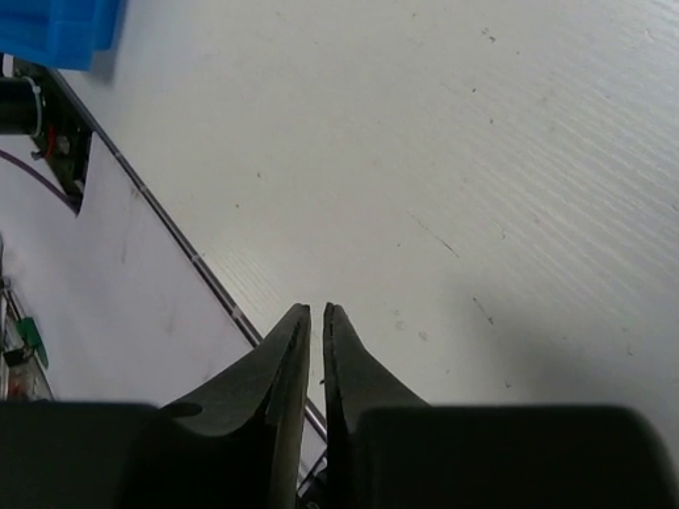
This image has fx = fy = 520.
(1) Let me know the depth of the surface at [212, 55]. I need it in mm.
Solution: 364 millimeters.
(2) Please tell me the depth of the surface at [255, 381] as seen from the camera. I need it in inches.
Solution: 3.5 inches.
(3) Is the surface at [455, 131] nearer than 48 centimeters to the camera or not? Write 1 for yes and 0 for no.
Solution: 1
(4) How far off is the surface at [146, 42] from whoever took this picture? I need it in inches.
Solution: 16.5 inches.
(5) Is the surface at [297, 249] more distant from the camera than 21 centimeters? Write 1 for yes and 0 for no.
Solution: 1
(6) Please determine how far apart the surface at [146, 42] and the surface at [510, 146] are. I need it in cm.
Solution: 32.9 centimeters.
